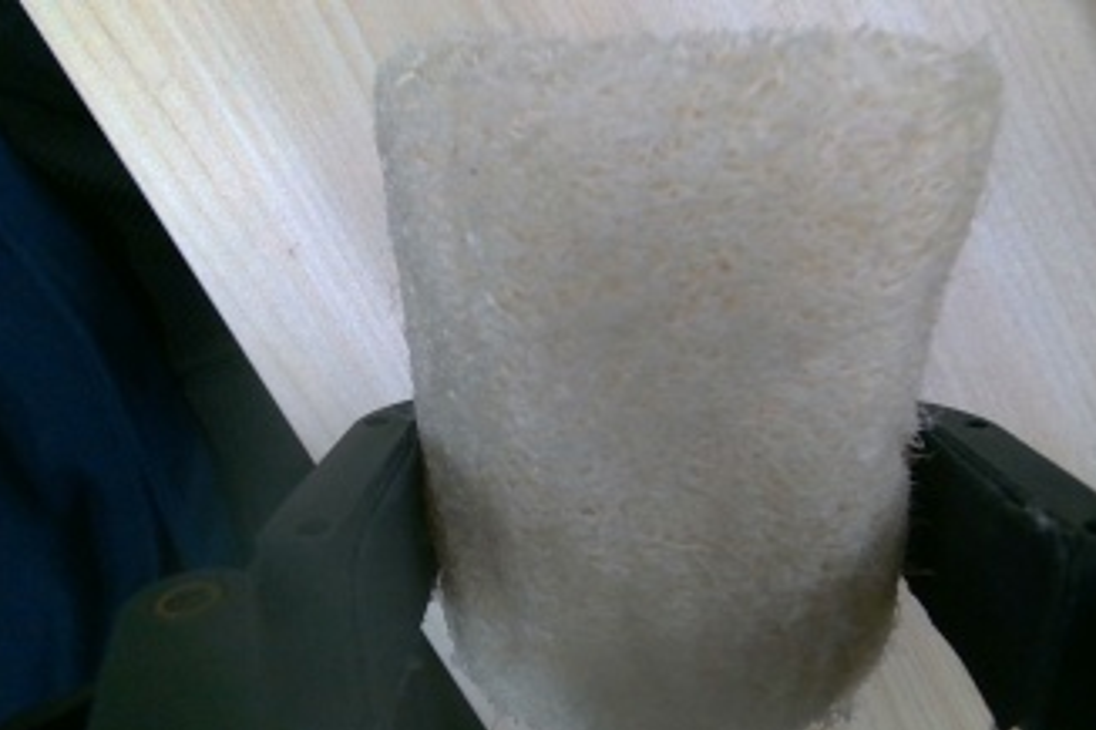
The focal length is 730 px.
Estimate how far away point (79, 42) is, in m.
0.152
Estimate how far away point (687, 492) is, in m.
0.069
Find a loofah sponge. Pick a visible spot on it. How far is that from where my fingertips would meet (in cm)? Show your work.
Where the fingertips would meet: at (658, 445), depth ≈ 11.2 cm
Loofah sponge: at (680, 368), depth ≈ 6.4 cm
Ahead = object depth − fingertip depth = 6.4 − 11.2 = -4.8 cm
Right of the fingertips ≈ -0.2 cm
Down from the fingertips ≈ -1.0 cm
Straight-line distance = √(ahead² + right² + down²) = √((-4.8)² + (-0.2)² + (-1.0)²) = 4.9 cm
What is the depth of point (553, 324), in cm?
6.4
